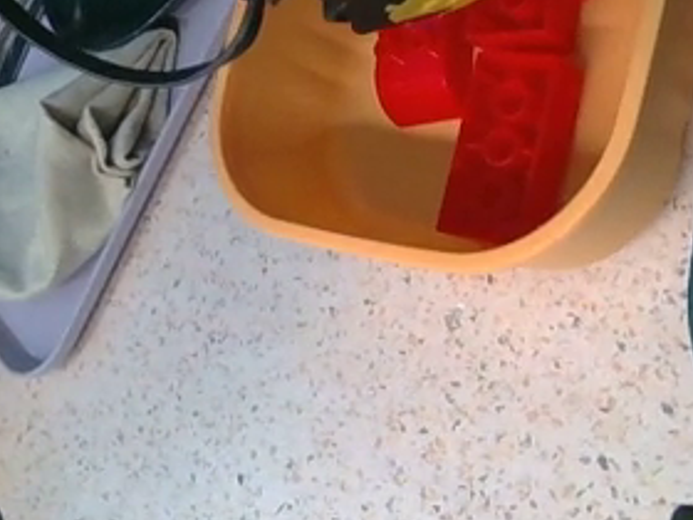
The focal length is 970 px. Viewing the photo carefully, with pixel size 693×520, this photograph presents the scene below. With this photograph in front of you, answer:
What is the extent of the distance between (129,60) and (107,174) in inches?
2.21

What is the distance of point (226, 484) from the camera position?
15.88 inches

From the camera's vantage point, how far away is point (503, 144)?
1.064 feet

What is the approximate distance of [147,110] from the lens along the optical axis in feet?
1.496

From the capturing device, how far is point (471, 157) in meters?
0.331

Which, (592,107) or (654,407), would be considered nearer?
(654,407)

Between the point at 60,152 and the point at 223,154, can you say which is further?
the point at 60,152

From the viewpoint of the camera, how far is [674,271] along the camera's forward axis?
303mm

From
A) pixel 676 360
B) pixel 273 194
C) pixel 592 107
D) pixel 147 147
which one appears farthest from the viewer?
pixel 147 147

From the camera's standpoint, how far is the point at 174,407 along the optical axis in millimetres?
431

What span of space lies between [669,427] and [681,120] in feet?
0.301

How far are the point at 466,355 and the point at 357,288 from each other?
2.22 inches

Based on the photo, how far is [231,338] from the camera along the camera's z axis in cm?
41.6

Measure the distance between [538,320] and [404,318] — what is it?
0.179 ft

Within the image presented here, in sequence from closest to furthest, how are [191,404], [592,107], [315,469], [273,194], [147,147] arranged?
1. [592,107]
2. [273,194]
3. [315,469]
4. [191,404]
5. [147,147]

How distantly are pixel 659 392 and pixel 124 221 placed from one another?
0.262 m

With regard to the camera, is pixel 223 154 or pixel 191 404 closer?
pixel 223 154

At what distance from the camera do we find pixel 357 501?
0.362 meters

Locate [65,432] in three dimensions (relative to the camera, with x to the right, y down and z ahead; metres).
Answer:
(-0.137, 0.084, 0.475)

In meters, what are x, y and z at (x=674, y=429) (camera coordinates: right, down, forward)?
(0.098, 0.050, 0.295)

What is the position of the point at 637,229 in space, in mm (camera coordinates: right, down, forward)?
(89, -10, 300)

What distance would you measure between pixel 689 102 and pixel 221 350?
0.732 feet

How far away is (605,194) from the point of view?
0.250 metres
